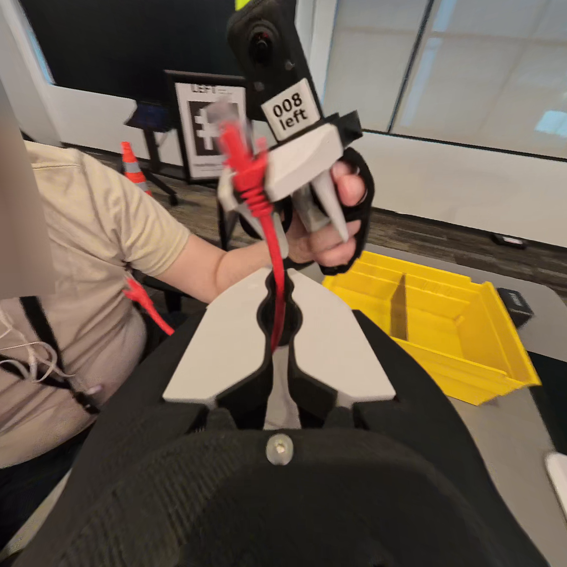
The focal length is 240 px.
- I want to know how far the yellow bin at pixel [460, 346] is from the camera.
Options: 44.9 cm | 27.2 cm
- 44.9 cm
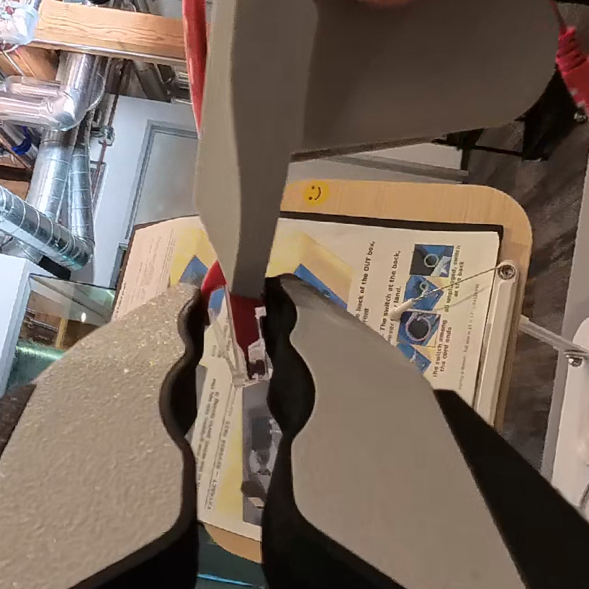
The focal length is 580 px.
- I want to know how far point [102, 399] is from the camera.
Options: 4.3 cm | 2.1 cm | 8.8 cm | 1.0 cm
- 8.8 cm
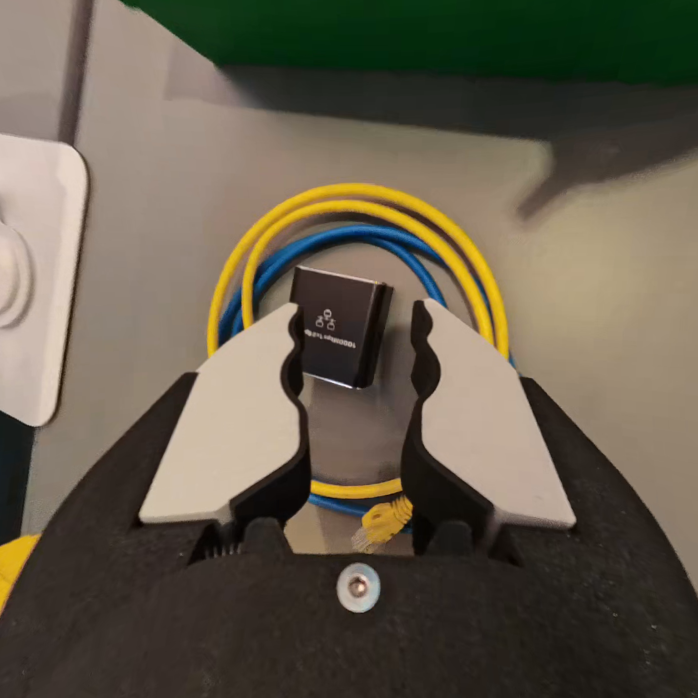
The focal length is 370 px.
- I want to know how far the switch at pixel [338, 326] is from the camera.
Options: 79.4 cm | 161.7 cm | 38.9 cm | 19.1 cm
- 19.1 cm
